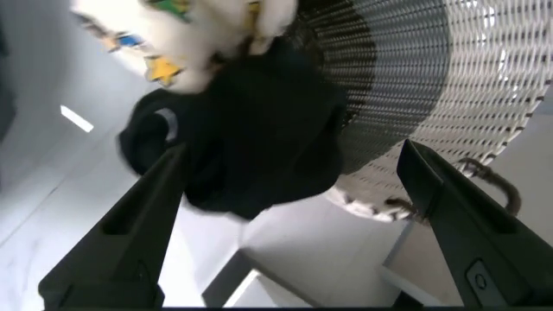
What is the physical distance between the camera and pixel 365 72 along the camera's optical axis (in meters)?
0.63

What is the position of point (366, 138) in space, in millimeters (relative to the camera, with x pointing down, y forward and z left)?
(-33, 537, -179)

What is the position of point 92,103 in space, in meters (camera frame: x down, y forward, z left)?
(-0.099, 0.520, 0.342)

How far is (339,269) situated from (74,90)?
879 mm

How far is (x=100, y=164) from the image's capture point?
0.55 metres

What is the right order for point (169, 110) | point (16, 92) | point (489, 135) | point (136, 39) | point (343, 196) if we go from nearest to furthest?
point (136, 39)
point (169, 110)
point (343, 196)
point (489, 135)
point (16, 92)

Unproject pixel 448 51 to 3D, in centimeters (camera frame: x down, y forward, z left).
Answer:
(-18.8, 49.6, -31.6)

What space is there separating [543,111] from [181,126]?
1341mm

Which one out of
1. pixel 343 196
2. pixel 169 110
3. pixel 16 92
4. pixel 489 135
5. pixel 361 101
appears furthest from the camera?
pixel 361 101

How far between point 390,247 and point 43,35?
1.14 metres

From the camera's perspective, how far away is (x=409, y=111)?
0.54 meters

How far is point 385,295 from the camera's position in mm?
1092

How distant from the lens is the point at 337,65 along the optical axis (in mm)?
651

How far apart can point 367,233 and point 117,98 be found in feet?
2.76

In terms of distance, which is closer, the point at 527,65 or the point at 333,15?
the point at 527,65

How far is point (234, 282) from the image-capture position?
67.6 cm

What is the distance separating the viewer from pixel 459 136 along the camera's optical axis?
41.9 cm

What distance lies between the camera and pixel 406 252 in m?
1.01

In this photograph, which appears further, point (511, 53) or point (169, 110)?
point (511, 53)

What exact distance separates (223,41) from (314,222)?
2.431ft

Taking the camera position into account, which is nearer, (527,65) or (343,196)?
(343,196)

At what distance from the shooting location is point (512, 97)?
42.3 cm

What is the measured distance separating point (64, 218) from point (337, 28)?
68.0 centimetres
